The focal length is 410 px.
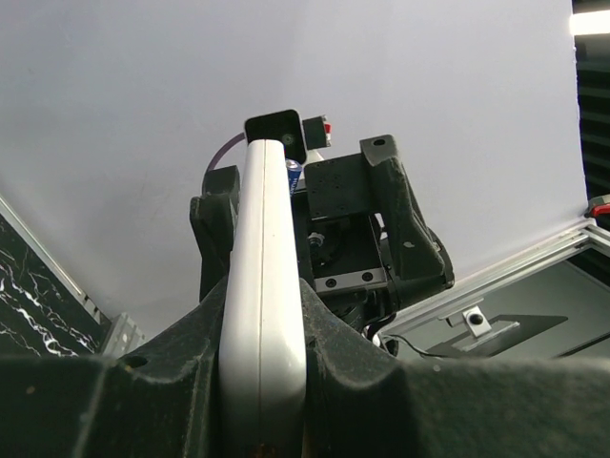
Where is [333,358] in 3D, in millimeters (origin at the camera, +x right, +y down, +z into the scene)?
(5, 24, 77)

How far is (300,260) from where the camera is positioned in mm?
239

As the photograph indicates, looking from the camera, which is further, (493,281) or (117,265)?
(493,281)

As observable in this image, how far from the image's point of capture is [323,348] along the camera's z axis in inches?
3.28

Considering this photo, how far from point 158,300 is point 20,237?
0.275 m

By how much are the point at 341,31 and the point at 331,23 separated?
20 millimetres

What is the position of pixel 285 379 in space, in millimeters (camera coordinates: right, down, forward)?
(-4, 27, 73)

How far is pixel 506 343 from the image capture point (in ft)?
2.542

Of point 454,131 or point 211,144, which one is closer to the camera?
point 211,144

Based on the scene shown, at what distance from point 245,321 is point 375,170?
164 millimetres

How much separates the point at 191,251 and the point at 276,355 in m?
0.728

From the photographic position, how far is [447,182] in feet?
2.602

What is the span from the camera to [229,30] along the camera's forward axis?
2.040 feet

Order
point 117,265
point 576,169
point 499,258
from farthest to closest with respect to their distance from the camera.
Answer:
point 499,258 > point 576,169 > point 117,265

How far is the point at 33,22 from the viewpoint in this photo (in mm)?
582

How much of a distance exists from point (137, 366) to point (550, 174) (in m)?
0.915

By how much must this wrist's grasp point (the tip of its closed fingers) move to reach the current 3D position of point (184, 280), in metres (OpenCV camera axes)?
(-0.223, 0.081, 0.645)

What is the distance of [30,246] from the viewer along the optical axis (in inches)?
25.47

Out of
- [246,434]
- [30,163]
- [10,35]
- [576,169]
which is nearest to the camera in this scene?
[246,434]

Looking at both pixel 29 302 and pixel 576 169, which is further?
pixel 576 169

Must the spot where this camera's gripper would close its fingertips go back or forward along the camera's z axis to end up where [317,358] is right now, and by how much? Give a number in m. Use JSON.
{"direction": "back", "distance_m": 0.070}

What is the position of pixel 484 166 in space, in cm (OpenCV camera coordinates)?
(33.1, -11.6, 79.1)

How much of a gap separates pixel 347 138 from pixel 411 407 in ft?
2.320

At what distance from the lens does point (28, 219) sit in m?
0.700

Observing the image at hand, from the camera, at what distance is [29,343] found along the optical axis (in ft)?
1.797

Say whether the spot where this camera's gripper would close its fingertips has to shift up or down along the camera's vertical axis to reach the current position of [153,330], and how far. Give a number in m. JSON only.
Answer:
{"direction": "down", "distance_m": 0.193}

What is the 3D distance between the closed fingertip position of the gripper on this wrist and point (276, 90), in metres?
0.574
